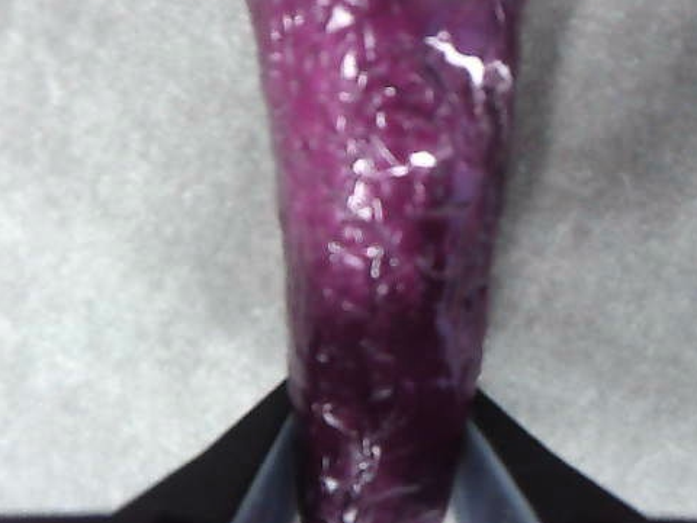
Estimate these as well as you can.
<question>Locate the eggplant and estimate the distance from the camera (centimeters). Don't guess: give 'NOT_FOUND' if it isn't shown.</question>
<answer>(389, 209), 8.4cm</answer>
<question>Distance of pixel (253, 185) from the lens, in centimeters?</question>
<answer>13.0cm</answer>
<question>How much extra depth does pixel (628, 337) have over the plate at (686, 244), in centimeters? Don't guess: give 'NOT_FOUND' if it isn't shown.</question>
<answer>NOT_FOUND</answer>
